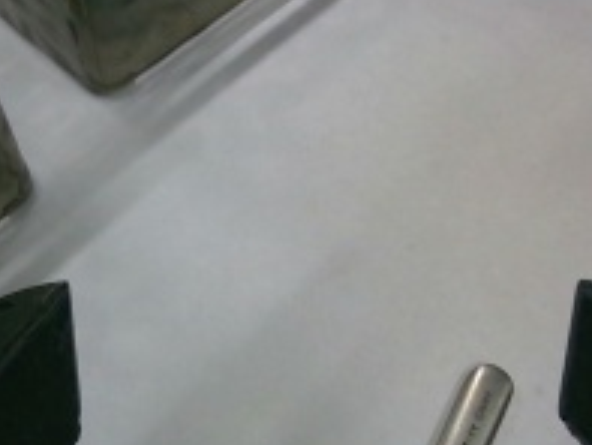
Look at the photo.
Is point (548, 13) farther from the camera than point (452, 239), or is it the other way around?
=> Point (548, 13)
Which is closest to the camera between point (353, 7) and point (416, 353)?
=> Point (416, 353)
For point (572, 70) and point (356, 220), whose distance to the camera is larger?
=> Point (572, 70)
